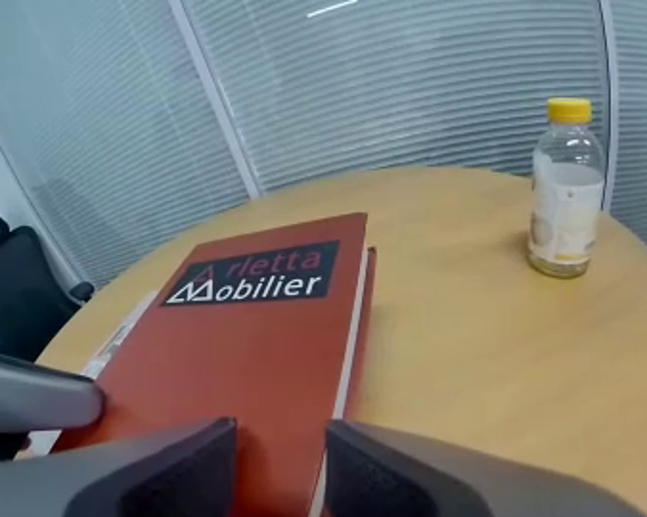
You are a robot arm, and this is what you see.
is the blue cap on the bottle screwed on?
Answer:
The cap is on, but it's yellow, not blue
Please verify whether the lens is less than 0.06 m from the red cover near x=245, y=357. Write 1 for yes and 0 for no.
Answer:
0
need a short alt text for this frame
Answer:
Red binder and bottle on a wooden table
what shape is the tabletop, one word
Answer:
Round
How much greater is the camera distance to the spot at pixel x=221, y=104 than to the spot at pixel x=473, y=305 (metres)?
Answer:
0.455 m
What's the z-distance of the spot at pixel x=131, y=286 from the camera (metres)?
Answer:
0.531 m
